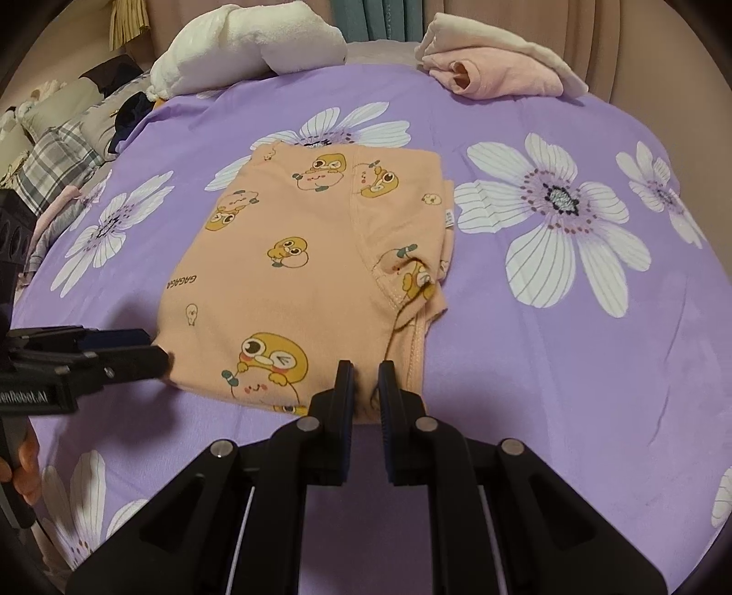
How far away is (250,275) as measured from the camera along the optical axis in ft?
0.50

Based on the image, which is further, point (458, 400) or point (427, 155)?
point (427, 155)

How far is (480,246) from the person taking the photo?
0.608ft

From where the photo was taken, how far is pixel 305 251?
0.16 meters

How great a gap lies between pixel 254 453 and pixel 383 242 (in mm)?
130

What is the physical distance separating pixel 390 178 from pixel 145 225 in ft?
0.97

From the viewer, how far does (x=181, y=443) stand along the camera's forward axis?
4.62 inches

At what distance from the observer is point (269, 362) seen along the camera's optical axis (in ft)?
0.42

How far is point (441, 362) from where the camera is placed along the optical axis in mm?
140

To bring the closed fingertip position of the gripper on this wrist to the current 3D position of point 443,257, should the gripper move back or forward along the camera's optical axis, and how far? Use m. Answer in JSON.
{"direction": "forward", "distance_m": 0.041}

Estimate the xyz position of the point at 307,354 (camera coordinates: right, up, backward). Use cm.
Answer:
(-2.8, -2.6, -13.0)

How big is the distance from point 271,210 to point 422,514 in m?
0.21

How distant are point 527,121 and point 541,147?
63mm

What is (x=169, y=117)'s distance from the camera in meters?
0.40

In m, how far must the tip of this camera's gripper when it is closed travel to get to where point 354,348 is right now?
0.01

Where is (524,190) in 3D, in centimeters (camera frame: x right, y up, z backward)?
(14.8, 10.3, -22.1)

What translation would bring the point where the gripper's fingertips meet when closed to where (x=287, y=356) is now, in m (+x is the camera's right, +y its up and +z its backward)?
(-0.039, 0.009, 0.000)

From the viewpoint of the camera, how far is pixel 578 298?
155 millimetres

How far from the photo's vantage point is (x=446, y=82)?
318mm

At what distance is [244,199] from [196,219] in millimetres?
94

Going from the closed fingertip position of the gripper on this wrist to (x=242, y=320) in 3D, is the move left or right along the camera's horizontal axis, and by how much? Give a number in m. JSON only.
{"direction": "left", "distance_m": 0.066}

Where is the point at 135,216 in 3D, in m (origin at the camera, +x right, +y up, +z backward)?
(-0.320, 0.115, -0.278)

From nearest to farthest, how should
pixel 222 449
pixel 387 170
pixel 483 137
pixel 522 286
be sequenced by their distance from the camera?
pixel 222 449 < pixel 522 286 < pixel 387 170 < pixel 483 137

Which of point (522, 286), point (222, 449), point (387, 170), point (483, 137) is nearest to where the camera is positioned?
point (222, 449)

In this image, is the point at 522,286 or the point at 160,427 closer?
the point at 160,427

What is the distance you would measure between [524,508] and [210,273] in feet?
0.61

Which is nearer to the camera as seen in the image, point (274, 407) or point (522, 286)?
point (274, 407)
